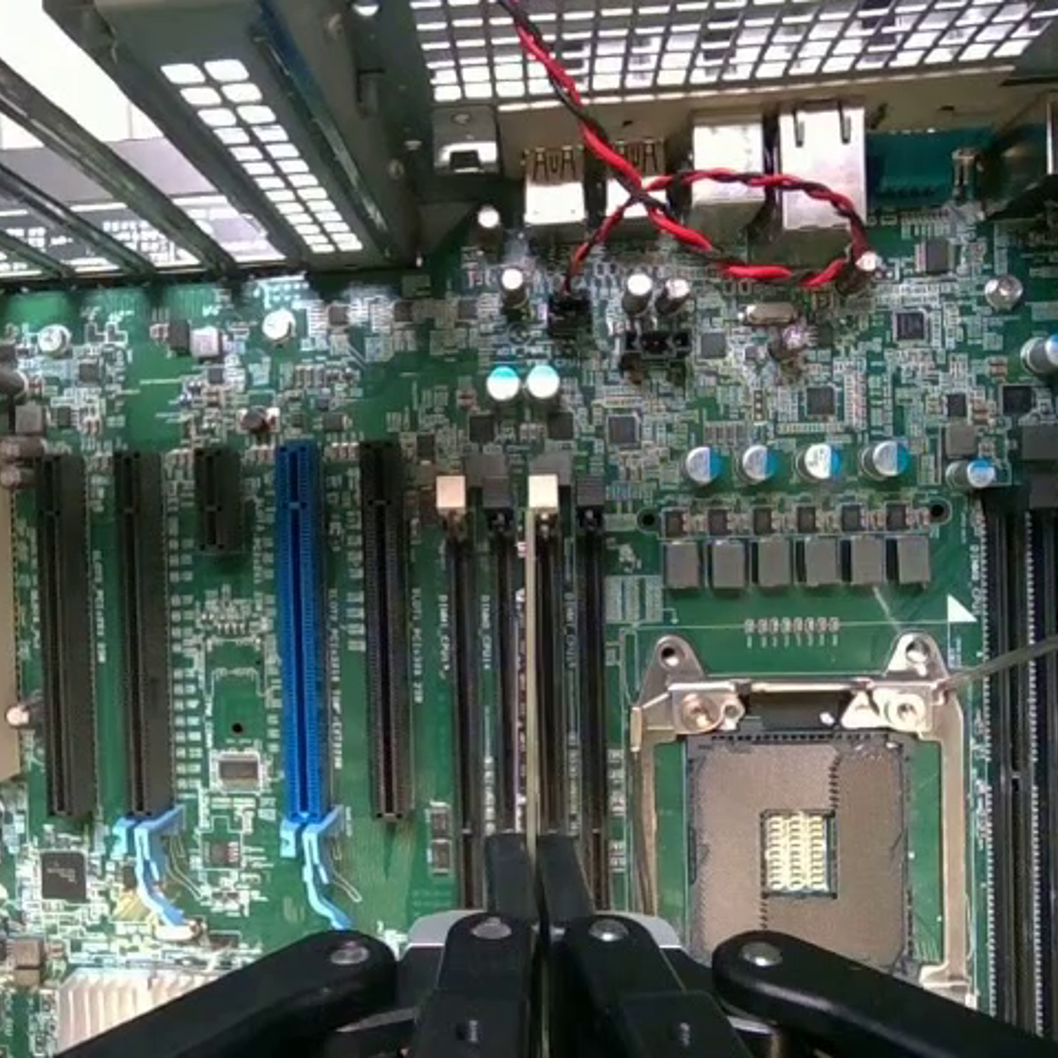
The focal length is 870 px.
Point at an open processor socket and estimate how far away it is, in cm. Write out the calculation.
Location: (796, 827)
Edges: (631, 822), (966, 816)
Size in pixels = sqrt((966 - 631)^2 + (822 - 816)^2) = 335 px
True size: about 7.7 cm
Distance from the camera = focal length * true size / size in pixels = 870 * 7.7 / 335 = 20.0 cm
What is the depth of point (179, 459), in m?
0.218
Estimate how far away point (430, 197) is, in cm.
20.7
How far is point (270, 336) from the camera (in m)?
0.214
